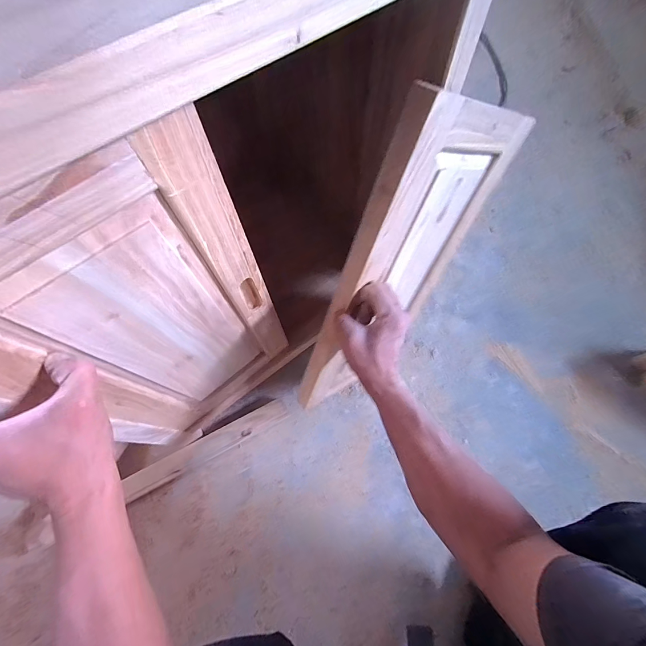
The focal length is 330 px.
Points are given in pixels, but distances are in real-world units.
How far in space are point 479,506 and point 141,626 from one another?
0.309 meters

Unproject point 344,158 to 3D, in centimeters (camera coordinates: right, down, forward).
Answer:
(3.9, -29.1, 57.8)

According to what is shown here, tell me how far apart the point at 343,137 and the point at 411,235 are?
261mm

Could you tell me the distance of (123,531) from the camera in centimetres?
26.2

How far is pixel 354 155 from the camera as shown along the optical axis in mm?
551

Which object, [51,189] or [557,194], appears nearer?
[51,189]

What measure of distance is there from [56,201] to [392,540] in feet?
2.234

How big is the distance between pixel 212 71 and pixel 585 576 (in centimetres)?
43.2

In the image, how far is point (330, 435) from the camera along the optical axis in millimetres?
666

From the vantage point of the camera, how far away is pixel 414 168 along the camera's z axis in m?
0.312

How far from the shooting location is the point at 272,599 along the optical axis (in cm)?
56.7

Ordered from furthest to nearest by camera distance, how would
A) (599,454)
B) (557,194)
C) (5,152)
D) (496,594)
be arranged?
(557,194)
(599,454)
(496,594)
(5,152)

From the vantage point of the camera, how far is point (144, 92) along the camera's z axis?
0.172 meters

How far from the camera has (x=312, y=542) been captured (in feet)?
1.967

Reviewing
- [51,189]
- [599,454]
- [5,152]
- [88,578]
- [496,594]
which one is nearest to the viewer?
[5,152]

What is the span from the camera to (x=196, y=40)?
16.9 cm

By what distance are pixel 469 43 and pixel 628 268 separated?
0.715 metres

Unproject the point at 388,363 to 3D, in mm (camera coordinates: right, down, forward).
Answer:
(77, 47, 382)

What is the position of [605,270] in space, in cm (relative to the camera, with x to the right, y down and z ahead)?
(65.5, -12.2, 75.3)

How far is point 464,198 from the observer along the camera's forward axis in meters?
0.434

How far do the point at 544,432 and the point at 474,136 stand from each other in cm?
58.4

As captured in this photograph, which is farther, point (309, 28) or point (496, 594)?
point (496, 594)
